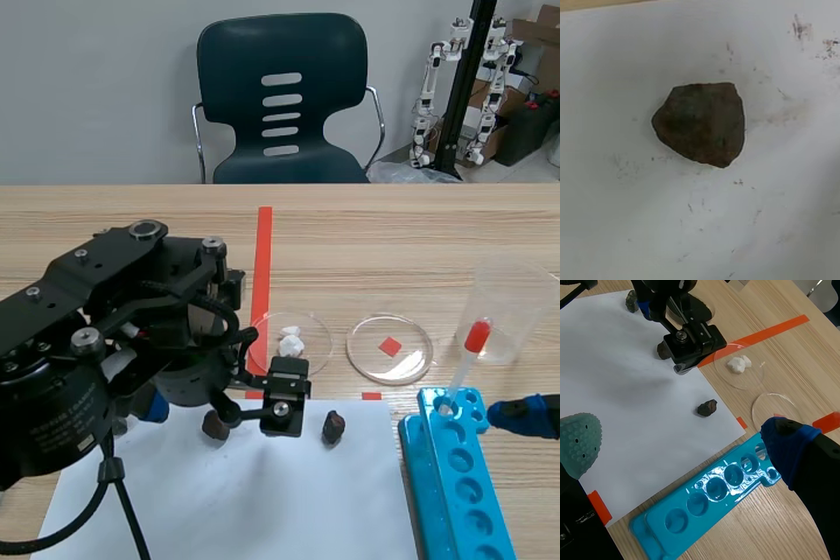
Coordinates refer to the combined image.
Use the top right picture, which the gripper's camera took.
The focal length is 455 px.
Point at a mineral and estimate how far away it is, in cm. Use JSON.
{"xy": [698, 121], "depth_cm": 11.8}
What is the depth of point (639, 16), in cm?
12.3
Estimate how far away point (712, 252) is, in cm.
16.1
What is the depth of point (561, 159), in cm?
14.4
